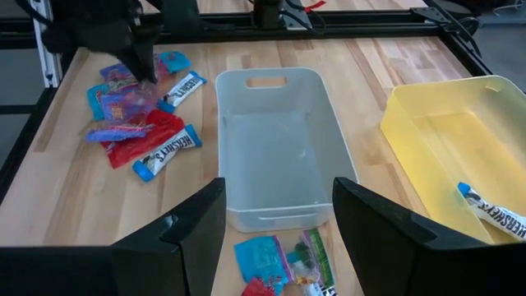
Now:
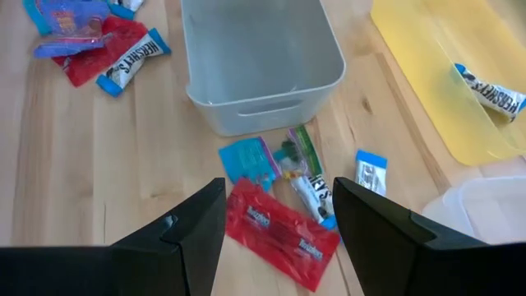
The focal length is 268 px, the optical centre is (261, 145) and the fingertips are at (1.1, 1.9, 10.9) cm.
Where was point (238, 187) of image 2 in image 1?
[250, 286]
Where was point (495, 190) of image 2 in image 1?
out of view
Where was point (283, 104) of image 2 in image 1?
[299, 213]
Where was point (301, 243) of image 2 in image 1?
out of view
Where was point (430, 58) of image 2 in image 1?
[435, 177]
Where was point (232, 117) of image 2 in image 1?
[252, 219]
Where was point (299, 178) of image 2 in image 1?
[311, 285]
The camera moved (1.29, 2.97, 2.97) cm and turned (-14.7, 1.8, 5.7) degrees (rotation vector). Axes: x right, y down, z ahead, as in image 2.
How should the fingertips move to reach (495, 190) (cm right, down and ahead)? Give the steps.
Match in image 1: out of view, so can't triangulate
Depth by eye ~ 25.3 cm
Right of the camera ~ 22.4 cm
Down from the camera ~ 4.3 cm
From the fingertips = (right, down, depth) - fingertips = (22.4, 4.3, 25.3) - (1.1, 1.9, 10.9) = (21.3, 2.4, 14.4) cm
Is that point where the fingertips would close? no
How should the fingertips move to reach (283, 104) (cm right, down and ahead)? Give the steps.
Match in image 1: (299, 213)
Lens distortion: small
Without the rotation = (299, 213) rotated by (14.7, -1.8, -5.7) degrees = (292, 139)
Shift in y = 139 - 104 = 35 px
Pixels from centre = 139 - 145 = -6 px
Depth = (focal length * move down - pixels from centre * move ahead) / shift = (268 * 2.97 - (-6) * 2.97) / 35 = (795.96 - (-17.82)) / 35 = 813.78 / 35 = 23.3 cm
Right of the camera = (x - centre x) * depth / focal length = (283 - 261) * 23.3 / 268 = 1.9 cm
Down from the camera = (y - centre y) * depth / focal length = (104 - 145) * 23.3 / 268 = -3.6 cm
From the fingertips = (right, down, depth) - fingertips = (1.9, -3.6, 23.3) - (1.1, 1.9, 10.9) = (0.8, -5.5, 12.4) cm
Is that point where the fingertips would close? no
